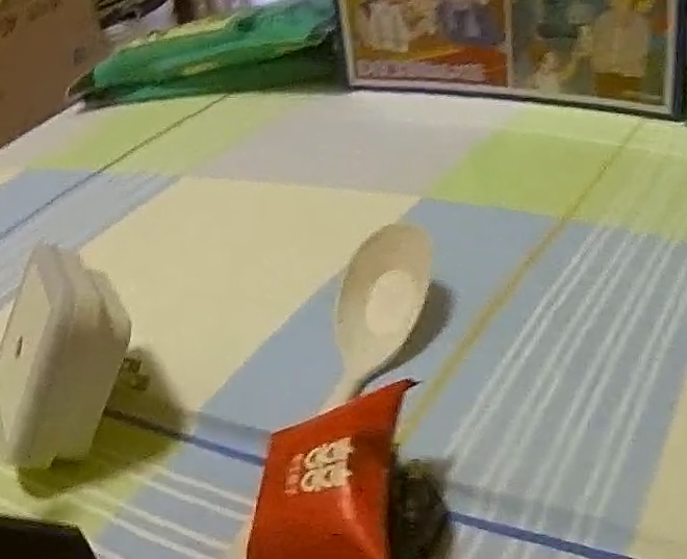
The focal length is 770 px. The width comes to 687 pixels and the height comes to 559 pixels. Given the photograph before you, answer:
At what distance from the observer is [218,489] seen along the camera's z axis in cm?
22.7

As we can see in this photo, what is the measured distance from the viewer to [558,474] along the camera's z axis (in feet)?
0.695

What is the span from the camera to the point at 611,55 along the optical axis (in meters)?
0.434

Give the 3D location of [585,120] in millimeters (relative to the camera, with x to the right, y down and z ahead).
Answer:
(140, -99, 444)

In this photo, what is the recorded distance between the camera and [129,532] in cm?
21.8

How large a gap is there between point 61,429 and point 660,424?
189 millimetres

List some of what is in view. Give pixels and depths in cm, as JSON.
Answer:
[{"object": "spoon", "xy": [383, 304], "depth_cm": 28.4}, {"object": "red packet", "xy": [324, 523], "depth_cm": 17.3}]

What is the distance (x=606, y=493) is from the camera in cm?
20.3

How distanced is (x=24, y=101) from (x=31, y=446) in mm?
1103

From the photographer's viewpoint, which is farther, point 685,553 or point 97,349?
point 97,349

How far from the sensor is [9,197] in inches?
18.67

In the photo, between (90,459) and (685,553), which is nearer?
(685,553)

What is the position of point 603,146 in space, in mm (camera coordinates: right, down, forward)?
(138, -77, 406)

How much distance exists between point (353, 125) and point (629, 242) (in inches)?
8.09

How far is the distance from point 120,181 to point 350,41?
17.7 cm

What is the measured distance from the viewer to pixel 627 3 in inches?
16.26

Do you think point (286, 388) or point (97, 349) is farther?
point (286, 388)

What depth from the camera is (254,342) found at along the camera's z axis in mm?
290
